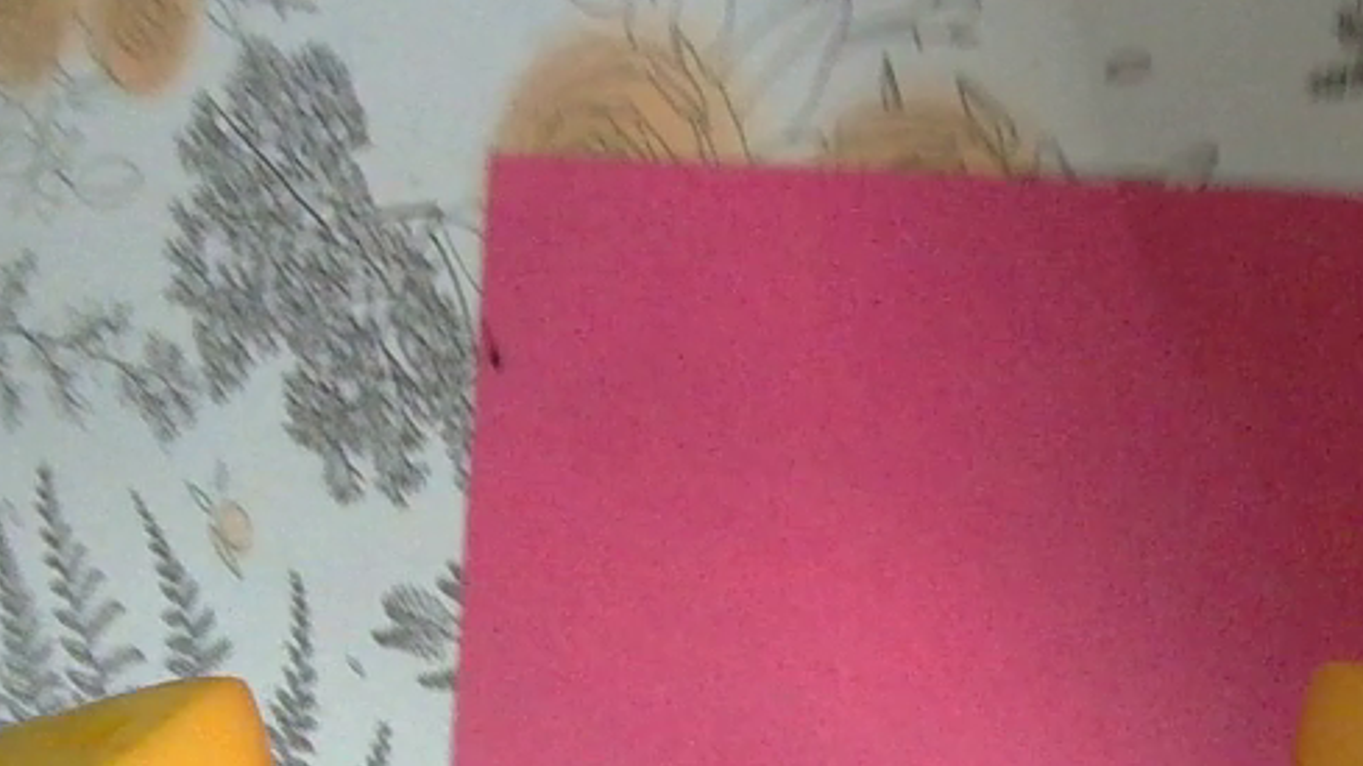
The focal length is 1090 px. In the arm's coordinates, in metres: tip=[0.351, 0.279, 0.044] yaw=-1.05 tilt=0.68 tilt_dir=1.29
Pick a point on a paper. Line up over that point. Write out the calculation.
Paper: pixel (932, 536)
Going straight down, the gripper lands at: (918, 641)
Error right in the picture: about 0.002 m
Error up in the picture: about 0.012 m
Picture right, in the arm's axes = (cos(yaw), sin(yaw)) = (cos(-1.05), sin(-1.05)) = (0.498, -0.867)
Picture up, in the arm's axes = (-sin(yaw), cos(yaw)) = (0.867, 0.498)
Move = error right * picture right + error up * picture up = 0.002 * (0.498, -0.867) + 0.012 * (0.867, 0.498) = (0.011, 0.004) m
Goal = tip + move = (0.351, 0.279) + (0.011, 0.004) = (0.362, 0.283) m
Length of the move = sqrt(0.011^2 + 0.004^2) = 0.012 m
Lined up to begin with (within 0.02 m)? 0.012 < 0.02, so yes
